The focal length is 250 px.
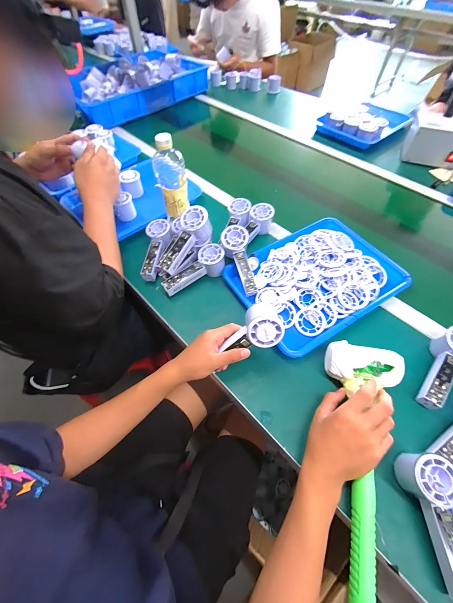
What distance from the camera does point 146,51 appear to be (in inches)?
48.06

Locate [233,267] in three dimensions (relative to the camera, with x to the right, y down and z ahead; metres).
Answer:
(0.016, -0.077, 0.572)

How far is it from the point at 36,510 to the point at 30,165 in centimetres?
67.6

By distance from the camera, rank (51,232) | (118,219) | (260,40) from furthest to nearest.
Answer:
(260,40)
(118,219)
(51,232)

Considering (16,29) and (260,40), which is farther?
(260,40)

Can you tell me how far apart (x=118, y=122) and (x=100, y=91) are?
0.154m

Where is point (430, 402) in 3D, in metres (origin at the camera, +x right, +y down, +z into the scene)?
(0.330, 0.164, 0.405)

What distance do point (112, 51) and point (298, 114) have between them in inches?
43.72

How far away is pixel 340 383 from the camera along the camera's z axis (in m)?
0.429

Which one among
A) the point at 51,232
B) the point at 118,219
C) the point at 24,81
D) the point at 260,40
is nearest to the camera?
the point at 51,232

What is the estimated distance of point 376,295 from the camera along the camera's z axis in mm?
536

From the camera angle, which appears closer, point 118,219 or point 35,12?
point 35,12

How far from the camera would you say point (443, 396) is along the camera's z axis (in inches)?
15.68

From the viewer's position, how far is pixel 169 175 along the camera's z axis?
567 millimetres

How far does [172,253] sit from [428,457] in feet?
1.750

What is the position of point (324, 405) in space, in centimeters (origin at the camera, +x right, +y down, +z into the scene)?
(15.5, 16.4, 39.6)

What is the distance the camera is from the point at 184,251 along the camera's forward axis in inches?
21.37

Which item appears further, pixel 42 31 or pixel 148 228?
pixel 148 228

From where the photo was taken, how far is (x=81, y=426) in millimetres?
399

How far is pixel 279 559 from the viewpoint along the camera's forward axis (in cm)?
31.3

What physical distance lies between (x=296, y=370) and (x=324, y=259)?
0.882 ft

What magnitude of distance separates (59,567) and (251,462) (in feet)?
1.317

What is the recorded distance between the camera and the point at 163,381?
42.2 cm
